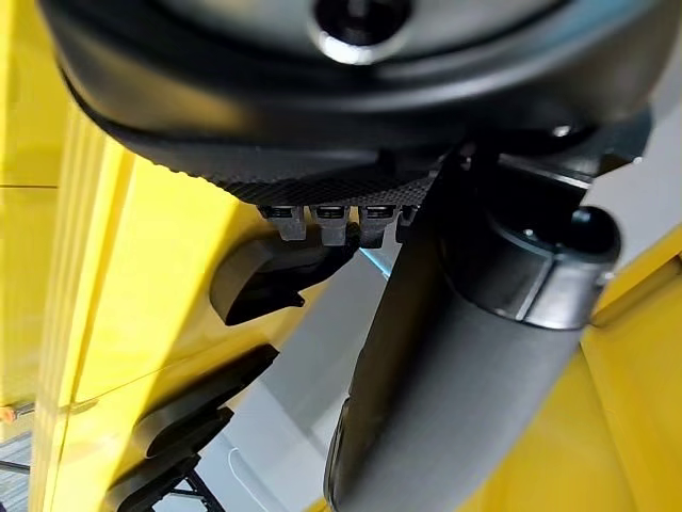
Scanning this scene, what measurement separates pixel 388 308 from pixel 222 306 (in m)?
0.35

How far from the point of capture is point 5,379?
75.2 centimetres

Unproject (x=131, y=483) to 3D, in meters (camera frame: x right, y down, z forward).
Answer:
(-0.444, 0.414, 0.634)

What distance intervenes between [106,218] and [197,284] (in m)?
0.15

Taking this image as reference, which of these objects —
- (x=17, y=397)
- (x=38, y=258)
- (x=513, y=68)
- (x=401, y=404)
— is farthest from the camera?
(x=17, y=397)

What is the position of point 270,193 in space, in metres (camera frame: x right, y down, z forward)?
(-0.022, -0.020, 0.081)

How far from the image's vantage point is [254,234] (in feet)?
1.20

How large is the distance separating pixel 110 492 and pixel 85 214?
69.5 centimetres

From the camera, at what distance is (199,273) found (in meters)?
0.35

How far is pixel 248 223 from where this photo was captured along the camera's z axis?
0.34m

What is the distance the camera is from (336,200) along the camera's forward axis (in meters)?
0.08

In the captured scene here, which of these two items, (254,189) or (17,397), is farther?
(17,397)

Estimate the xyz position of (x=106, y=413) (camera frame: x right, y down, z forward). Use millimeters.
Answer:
(-337, 189, 433)

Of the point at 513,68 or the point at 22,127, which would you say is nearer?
the point at 513,68

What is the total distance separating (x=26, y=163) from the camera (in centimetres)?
50.5

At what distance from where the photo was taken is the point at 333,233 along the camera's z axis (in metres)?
0.15

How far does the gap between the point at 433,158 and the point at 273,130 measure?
2.6 centimetres

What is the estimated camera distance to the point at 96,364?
13.62 inches

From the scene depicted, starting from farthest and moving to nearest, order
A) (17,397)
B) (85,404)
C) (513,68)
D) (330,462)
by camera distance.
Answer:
(17,397), (85,404), (330,462), (513,68)

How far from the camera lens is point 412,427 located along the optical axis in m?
0.06

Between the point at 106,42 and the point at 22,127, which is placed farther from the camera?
the point at 22,127

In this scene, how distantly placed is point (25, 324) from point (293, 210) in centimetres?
91.5

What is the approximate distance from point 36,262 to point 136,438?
1.307ft
